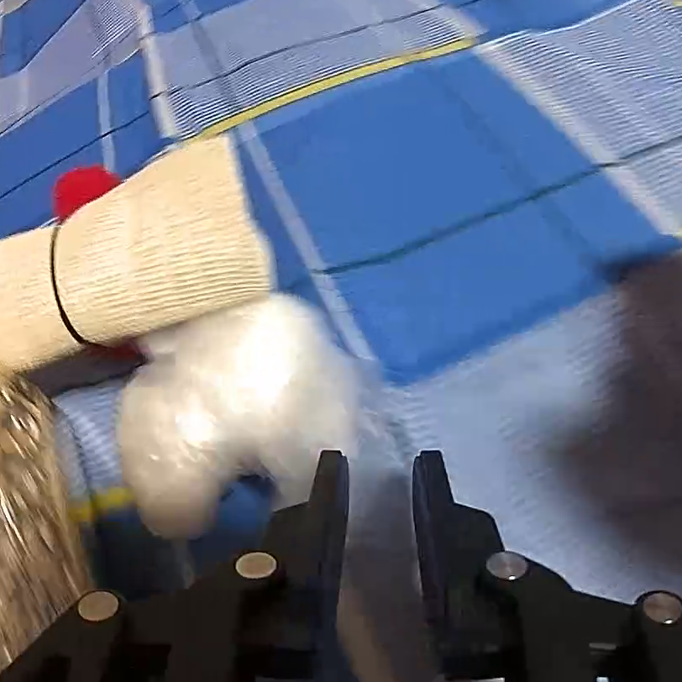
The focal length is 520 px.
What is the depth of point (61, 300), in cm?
13.4
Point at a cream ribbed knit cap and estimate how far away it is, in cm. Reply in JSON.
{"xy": [139, 264], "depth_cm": 13.6}
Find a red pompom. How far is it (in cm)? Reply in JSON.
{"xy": [85, 188], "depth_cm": 18.6}
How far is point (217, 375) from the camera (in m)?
0.128
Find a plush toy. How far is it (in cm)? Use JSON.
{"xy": [240, 415], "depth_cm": 12.6}
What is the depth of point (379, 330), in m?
0.173
